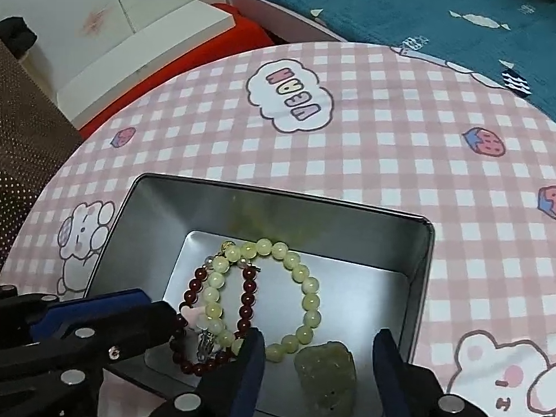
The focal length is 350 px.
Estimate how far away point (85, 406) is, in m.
0.07
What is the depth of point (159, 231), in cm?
18.7
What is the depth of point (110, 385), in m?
0.18
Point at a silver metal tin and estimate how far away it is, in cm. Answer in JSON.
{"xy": [149, 223], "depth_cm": 17.5}
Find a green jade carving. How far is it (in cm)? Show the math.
Pixel: (327, 369)
Opposite edges: (302, 392), (357, 379)
Apparent span = √((357 − 302)² + (392 − 379)²) = 57 px
Real span ≈ 2.9 cm
Distance from the camera = focal length × real span ÷ apparent span = 350 × 2.9 ÷ 57 = 17.8 cm
